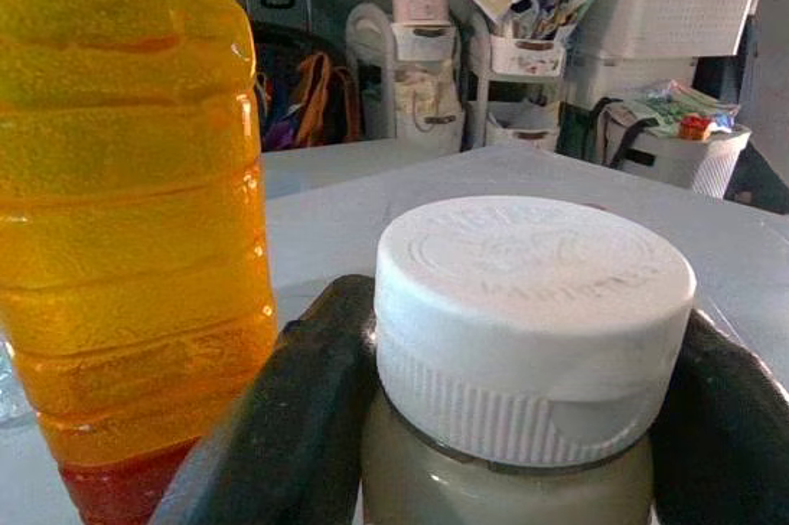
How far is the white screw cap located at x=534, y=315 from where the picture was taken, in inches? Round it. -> ~2 inches
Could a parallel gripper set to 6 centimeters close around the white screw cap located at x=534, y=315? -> yes
